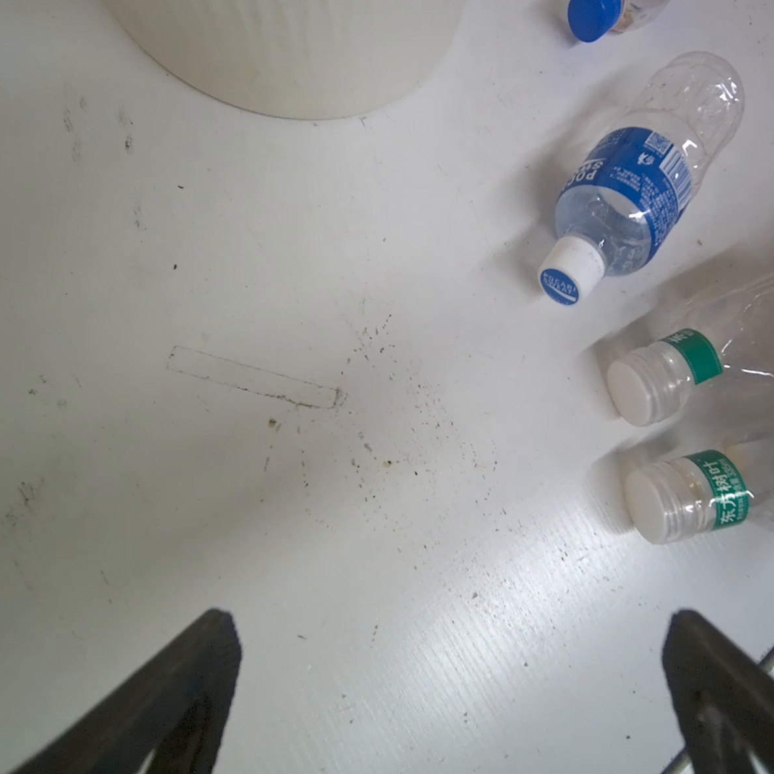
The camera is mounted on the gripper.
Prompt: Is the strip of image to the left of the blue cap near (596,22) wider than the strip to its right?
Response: yes

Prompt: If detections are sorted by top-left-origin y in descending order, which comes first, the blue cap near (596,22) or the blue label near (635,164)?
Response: the blue label

